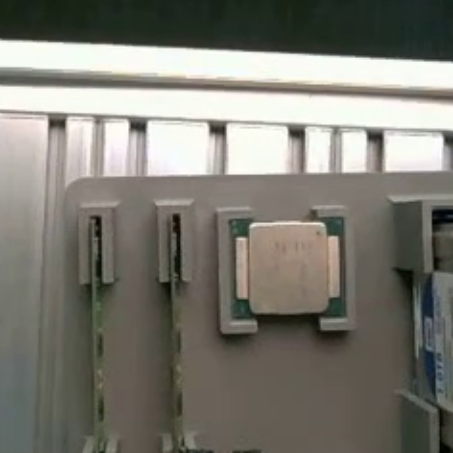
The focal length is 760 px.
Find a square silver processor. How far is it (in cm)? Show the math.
Pixel: (286, 271)
Endpoints: (288, 223), (288, 313)
Span in the image = 313 - 223 = 90 px
Actual span: about 4.2 cm
Depth = focal length * actual span / span in the image = 760 * 4.2 / 90 = 35.5 cm
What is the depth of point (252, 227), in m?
0.356
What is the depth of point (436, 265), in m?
0.336
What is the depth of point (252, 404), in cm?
36.3
